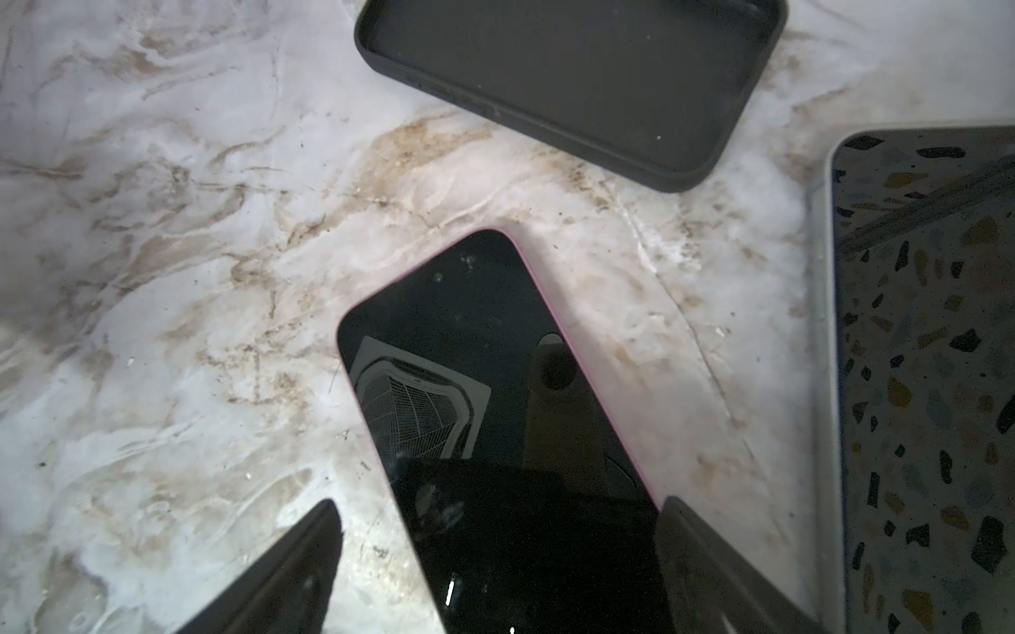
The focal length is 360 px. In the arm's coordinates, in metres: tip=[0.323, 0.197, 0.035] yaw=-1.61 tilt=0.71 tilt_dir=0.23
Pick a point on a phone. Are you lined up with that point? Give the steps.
Phone: pixel (914, 194)
Spot straight below the gripper: (507, 503)
Error right in the image ≈ 0.117 m
Error up in the image ≈ 0.081 m
Image right, in the arm's axes = (cos(yaw), sin(yaw)) = (cos(-1.61), sin(-1.61)) = (-0.039, -0.999)
Image up, in the arm's axes = (-sin(yaw), cos(yaw)) = (0.999, -0.039)
Move = error right * image right + error up * image up = 0.117 * (-0.039, -0.999) + 0.081 * (0.999, -0.039) = (0.076, -0.120) m
Target = tip + move = (0.323, 0.197) + (0.076, -0.120) = (0.399, 0.077) m
Length of the move = sqrt(0.076^2 + (-0.120)^2) = 0.142 m
Lined up (within 0.02 m)? 0.142 >= 0.02, so no
